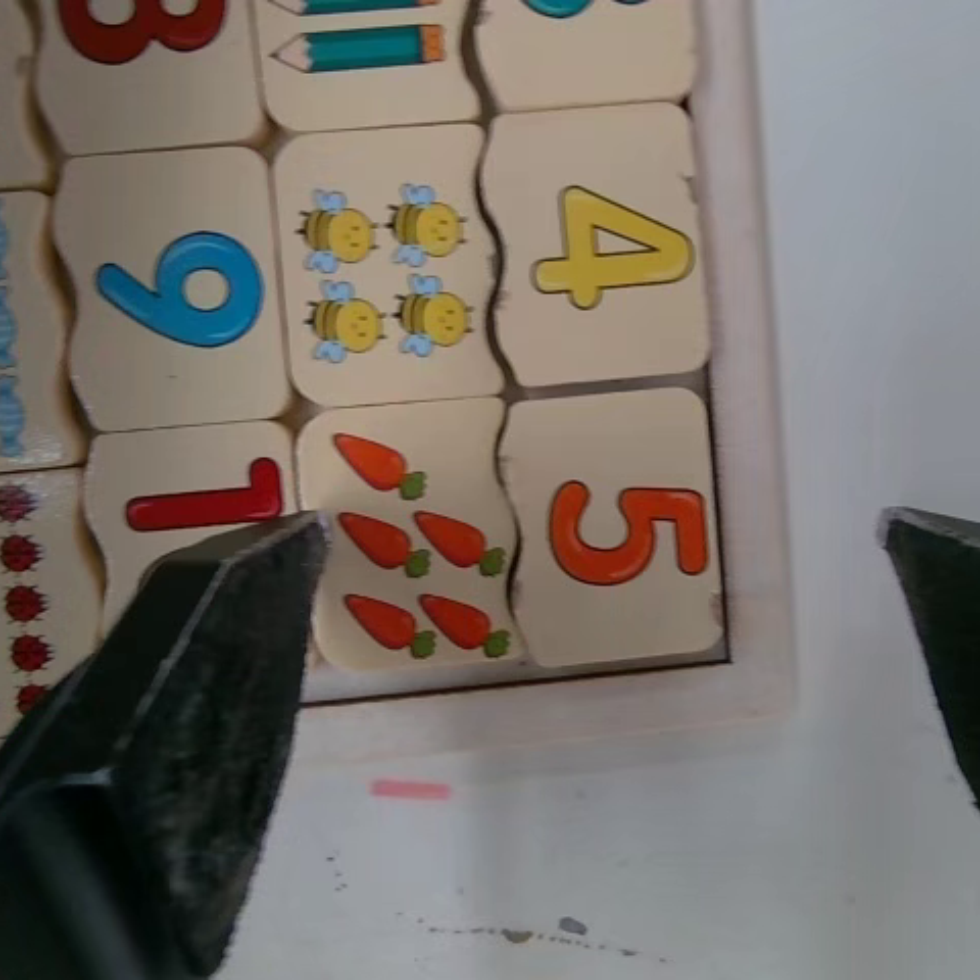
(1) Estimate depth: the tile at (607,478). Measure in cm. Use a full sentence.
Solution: The camera sees the tile at (607,478) at a depth of 10.8 cm.
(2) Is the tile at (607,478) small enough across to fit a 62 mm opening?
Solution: yes
